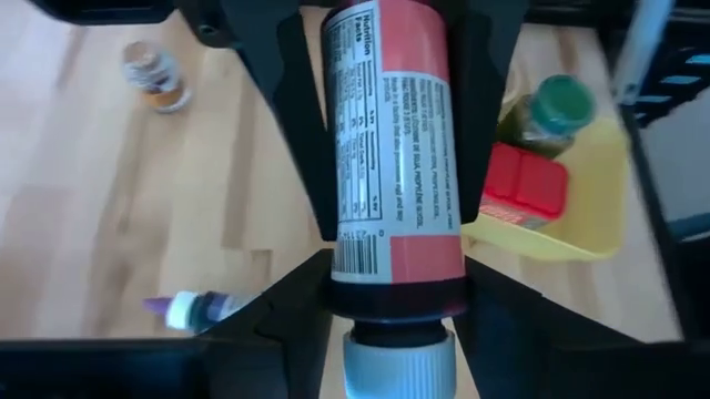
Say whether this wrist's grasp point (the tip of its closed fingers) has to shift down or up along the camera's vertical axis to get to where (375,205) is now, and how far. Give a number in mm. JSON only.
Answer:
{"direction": "up", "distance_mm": 18}

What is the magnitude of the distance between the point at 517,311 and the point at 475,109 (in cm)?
4.8

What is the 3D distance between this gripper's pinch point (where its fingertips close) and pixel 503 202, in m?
0.176

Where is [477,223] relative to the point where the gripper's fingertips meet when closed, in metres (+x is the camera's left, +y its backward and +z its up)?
(-0.086, -0.179, 0.003)

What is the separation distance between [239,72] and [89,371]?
0.373 metres

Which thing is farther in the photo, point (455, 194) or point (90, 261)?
point (90, 261)

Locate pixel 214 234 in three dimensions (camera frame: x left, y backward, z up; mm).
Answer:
(123, -308, -27)

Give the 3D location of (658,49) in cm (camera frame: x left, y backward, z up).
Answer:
(-38.4, -45.4, 19.6)

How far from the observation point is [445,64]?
0.086m

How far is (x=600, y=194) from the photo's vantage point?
0.300 metres

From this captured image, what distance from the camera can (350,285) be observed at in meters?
0.080

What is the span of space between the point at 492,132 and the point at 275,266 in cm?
24.8

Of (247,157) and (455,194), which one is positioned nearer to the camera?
(455,194)

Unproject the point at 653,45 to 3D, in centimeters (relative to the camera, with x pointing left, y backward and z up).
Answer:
(-31.0, -37.3, 16.5)

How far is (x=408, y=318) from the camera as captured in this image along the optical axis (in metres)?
0.075

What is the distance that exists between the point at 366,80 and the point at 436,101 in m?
0.017

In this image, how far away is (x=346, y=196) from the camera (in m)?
0.083

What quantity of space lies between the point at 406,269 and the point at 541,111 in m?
0.231

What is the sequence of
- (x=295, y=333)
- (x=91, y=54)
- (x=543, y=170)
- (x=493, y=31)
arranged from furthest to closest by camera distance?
1. (x=91, y=54)
2. (x=543, y=170)
3. (x=493, y=31)
4. (x=295, y=333)

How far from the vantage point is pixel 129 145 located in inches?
12.89

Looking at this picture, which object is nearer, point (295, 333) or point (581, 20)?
point (295, 333)

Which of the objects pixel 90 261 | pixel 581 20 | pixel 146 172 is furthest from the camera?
pixel 581 20

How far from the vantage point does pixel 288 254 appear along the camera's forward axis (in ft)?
1.013

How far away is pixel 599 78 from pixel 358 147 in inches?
17.58

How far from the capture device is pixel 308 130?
8.3 cm

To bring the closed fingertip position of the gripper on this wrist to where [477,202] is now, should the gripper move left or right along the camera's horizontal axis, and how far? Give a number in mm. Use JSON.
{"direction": "right", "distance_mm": 20}

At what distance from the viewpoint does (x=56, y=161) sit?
31.6 centimetres
